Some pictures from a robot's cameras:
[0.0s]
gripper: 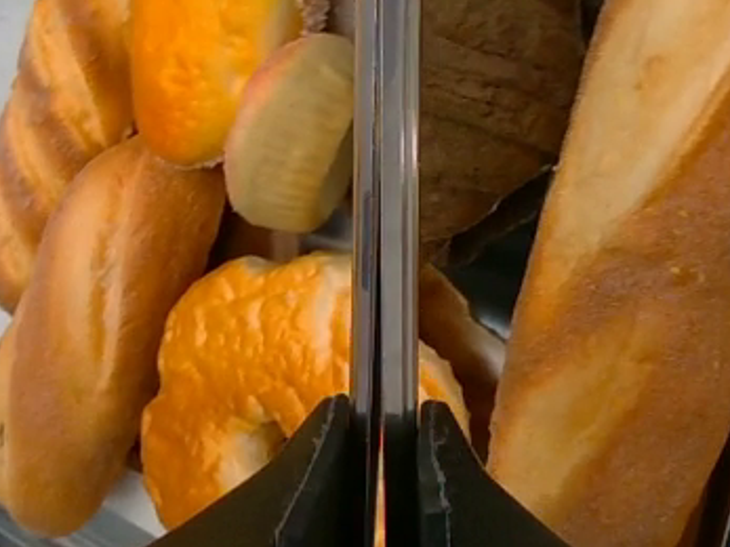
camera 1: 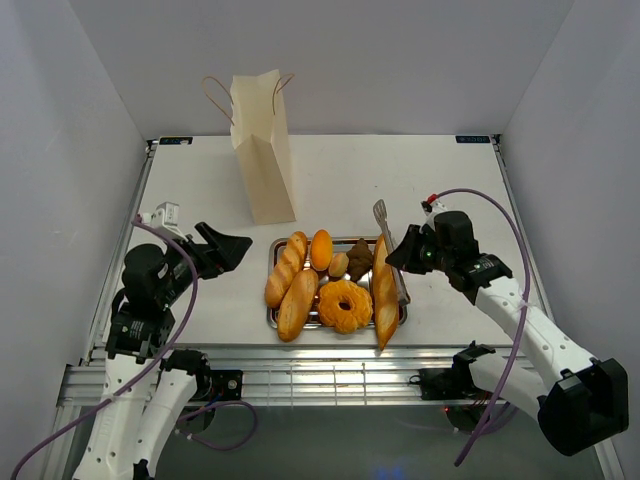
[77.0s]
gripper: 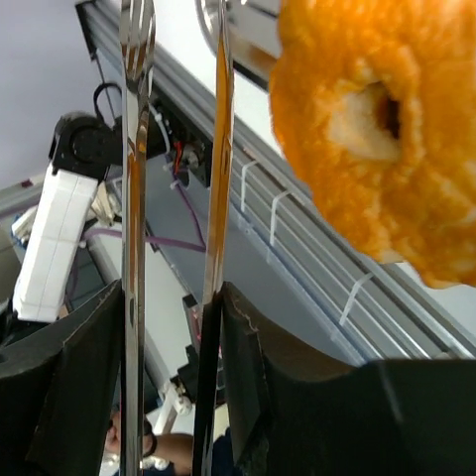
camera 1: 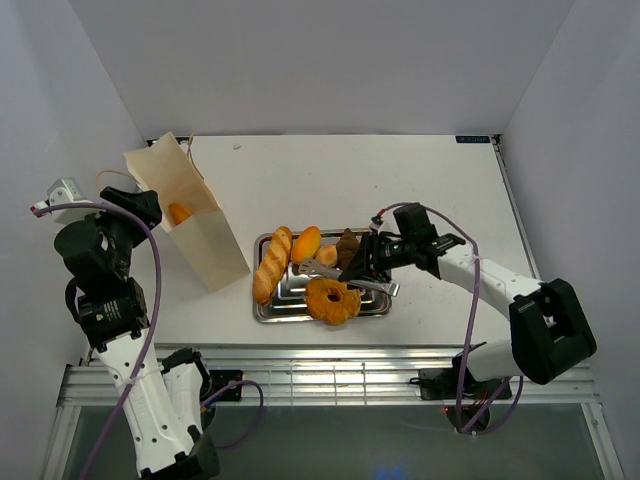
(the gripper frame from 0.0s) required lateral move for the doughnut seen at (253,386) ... Left
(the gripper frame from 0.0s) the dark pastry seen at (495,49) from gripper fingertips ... 12.0 centimetres
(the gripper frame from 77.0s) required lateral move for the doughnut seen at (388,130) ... Right
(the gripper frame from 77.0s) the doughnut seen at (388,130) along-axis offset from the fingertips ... 5.2 centimetres
